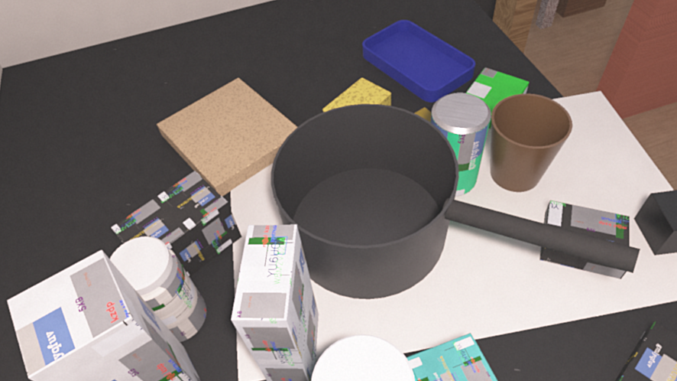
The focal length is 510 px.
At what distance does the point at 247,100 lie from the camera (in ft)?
2.50

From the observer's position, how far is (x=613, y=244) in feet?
1.43

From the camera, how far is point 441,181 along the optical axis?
1.983ft

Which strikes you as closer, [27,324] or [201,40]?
[27,324]

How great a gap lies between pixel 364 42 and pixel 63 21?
0.52 m

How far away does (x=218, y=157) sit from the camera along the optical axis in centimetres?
69.3

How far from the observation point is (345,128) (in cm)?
62.7

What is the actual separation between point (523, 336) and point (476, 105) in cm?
25.6

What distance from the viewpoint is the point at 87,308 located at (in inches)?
14.31

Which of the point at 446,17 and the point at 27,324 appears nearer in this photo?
the point at 27,324

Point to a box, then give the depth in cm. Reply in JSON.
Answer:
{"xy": [185, 223], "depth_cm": 56.5}

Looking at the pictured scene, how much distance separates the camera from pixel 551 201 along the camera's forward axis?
60.3cm

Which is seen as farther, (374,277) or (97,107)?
(97,107)

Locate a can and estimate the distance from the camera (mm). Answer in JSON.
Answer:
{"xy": [464, 133], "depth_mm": 558}

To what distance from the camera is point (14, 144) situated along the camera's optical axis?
77.5 cm

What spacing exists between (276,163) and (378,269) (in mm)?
161

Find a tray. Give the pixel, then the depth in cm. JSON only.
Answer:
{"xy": [418, 60], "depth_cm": 82.1}

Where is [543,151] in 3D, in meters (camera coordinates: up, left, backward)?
(0.043, -0.230, -0.571)

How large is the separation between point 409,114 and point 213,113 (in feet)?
1.02

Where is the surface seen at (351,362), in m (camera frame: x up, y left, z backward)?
(-0.130, -0.010, -0.386)

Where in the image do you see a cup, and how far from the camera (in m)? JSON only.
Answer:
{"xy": [529, 130], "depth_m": 0.650}
